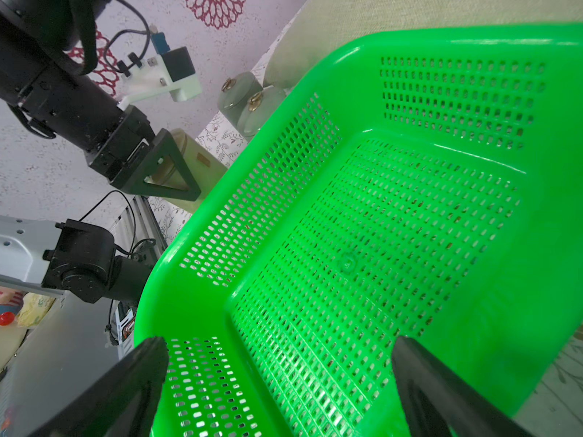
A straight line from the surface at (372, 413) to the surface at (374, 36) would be 33 cm long.
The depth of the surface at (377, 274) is 24 cm.
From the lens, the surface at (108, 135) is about 22 cm away.
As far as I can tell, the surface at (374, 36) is 26 cm from the camera.
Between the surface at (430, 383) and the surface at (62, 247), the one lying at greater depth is the surface at (62, 247).
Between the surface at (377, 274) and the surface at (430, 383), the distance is 17 cm.
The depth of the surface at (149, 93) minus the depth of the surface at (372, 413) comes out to 3 cm.
